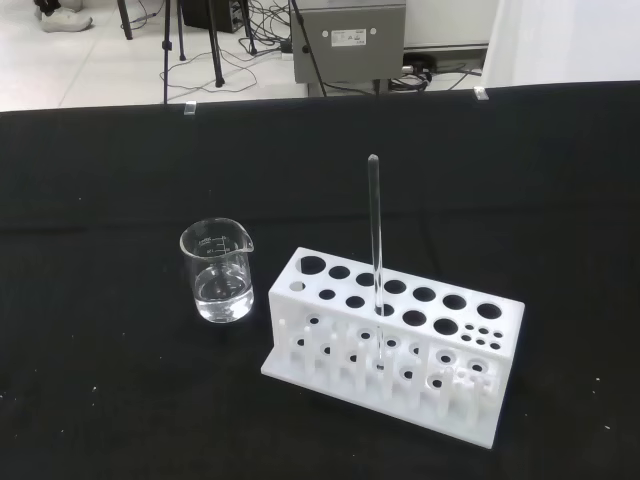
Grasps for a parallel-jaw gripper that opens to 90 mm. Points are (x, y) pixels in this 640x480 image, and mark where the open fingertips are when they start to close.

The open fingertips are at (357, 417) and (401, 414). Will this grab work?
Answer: No

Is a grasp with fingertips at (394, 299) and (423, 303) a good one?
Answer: No

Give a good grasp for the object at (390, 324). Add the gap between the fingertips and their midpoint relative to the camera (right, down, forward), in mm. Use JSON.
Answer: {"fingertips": [[349, 190], [396, 188]], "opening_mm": 37, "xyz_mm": [39, -41, 479]}

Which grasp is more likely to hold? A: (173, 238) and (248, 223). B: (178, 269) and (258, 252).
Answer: B

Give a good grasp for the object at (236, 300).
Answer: [[175, 265], [260, 249]]

